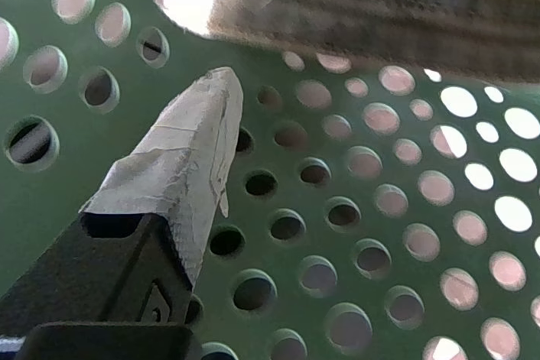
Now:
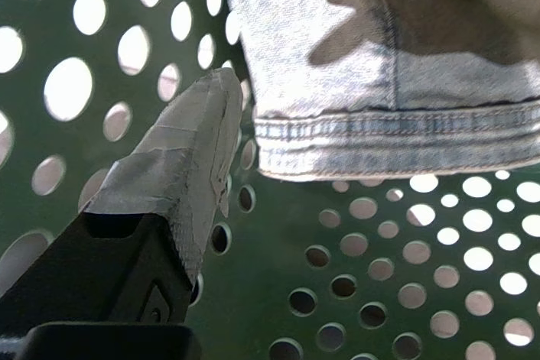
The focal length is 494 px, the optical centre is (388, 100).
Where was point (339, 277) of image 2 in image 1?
[256, 169]
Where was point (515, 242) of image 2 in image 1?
[485, 178]
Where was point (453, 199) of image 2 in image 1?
[424, 108]
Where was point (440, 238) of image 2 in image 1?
[396, 150]
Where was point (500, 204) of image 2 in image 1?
[481, 128]
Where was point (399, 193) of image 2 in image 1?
[361, 85]
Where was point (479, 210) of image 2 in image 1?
[453, 129]
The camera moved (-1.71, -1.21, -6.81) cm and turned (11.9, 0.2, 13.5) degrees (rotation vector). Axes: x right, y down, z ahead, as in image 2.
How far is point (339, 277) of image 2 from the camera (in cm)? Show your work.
Match in image 1: (256, 169)
Lens distortion: small
Without the rotation = (256, 169) rotated by (-11.9, -0.2, -13.5) degrees = (280, 309)
Shift in x = 280 − 339 = -59 px
Pixels from centre = 280 − 388 = -108 px
Depth = (focal length × move right − pixels from centre × move ahead) / shift = (494 × (-1.71) − (-108) × (-6.81)) / (-59) = (-844.74 − 735.48) / (-59) = -1580.22 / (-59) = 26.8 cm
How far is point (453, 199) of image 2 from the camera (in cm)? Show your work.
Match in image 1: (424, 108)
Lens distortion: small
Without the rotation = (424, 108) rotated by (-11.9, -0.2, -13.5) degrees = (436, 203)
Shift in x = 436 − 453 = -17 px
Pixels from centre = 436 − 388 = 48 px
Depth = (focal length × move right − pixels from centre × move ahead) / shift = (494 × (-1.71) − 48 × (-6.81)) / (-17) = (-844.74 − (-326.88)) / (-17) = -517.86 / (-17) = 30.5 cm
